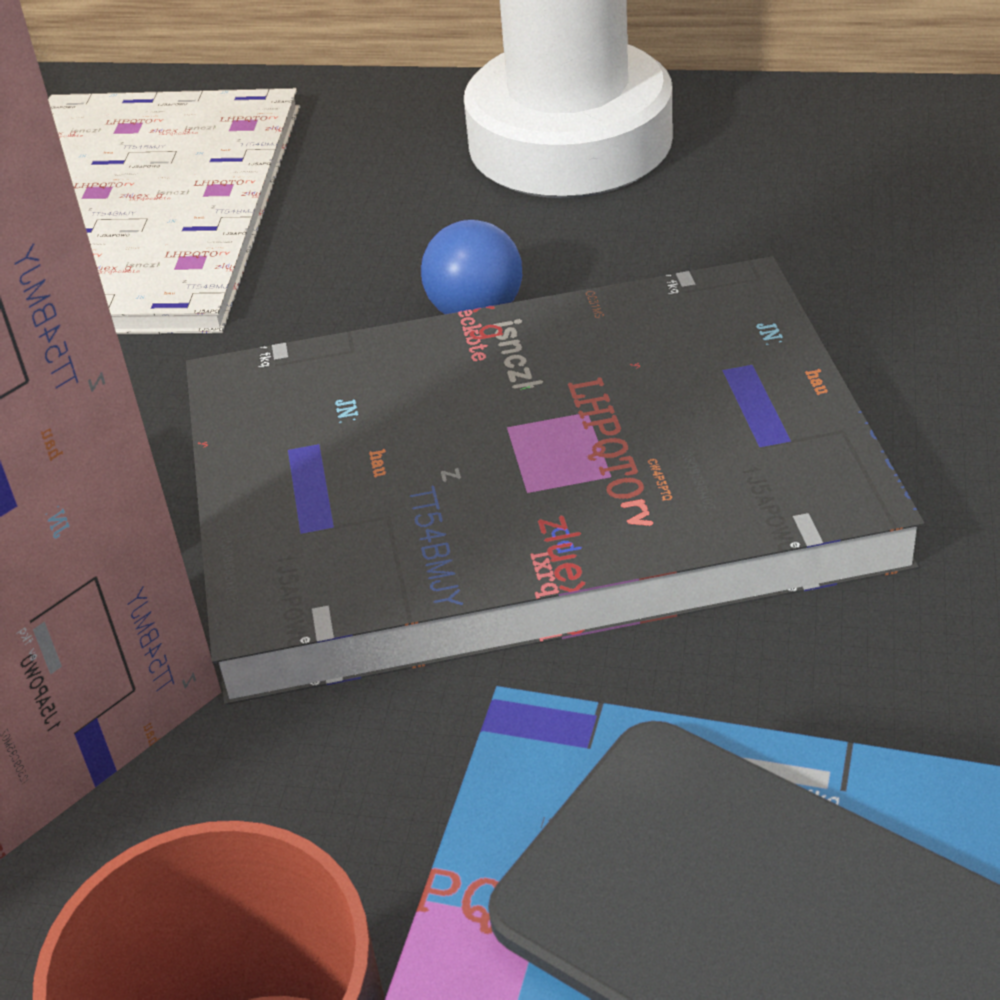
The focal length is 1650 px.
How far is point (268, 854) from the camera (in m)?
0.424
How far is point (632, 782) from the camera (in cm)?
40.5
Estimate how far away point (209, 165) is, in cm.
80.2
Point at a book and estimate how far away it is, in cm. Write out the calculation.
Pixel: (529, 477)
Edges: (201, 533), (856, 404)
Size in the image = sqrt((856 - 201)^2 + (533 - 404)^2) = 668 px
Real size ≈ 24.6 cm
Depth = focal length * real size / size in the image = 1650 * 24.6 / 668 = 60.8 cm
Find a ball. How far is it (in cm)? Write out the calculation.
Pixel: (471, 267)
Edges: (421, 273), (519, 256)
Size in the image = sqrt((519 - 421)^2 + (273 - 256)^2) = 99 px
Real size ≈ 4.1 cm
Depth = focal length * real size / size in the image = 1650 * 4.1 / 99 = 68.3 cm
